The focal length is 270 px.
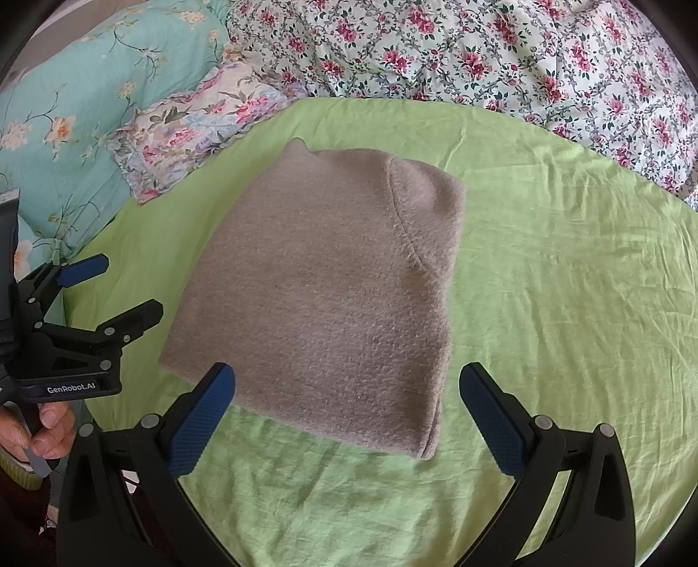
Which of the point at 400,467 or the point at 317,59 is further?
the point at 317,59

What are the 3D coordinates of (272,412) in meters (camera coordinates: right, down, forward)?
(-0.046, 0.081, 0.156)

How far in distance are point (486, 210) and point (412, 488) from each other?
0.940 feet

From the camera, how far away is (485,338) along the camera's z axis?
19.7 cm

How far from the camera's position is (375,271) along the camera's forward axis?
7.55 inches

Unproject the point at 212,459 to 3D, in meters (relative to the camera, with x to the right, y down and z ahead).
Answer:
(-0.109, 0.141, 0.168)

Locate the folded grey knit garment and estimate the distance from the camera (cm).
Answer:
(323,297), 18.6 cm

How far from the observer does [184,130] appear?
1.396 feet

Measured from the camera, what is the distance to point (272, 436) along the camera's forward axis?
0.178 meters

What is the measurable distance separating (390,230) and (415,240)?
0.022m

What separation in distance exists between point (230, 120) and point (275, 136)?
0.464ft

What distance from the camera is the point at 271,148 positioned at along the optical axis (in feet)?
1.383

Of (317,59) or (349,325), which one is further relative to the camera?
(317,59)

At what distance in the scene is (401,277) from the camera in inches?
7.39

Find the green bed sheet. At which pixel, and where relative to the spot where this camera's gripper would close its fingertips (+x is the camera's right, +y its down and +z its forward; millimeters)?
(567,305), offset (211, -19, 62)

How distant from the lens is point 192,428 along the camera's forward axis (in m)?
0.067

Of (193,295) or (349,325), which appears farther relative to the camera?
(193,295)

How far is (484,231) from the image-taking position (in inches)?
10.14

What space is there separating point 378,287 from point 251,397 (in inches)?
4.52
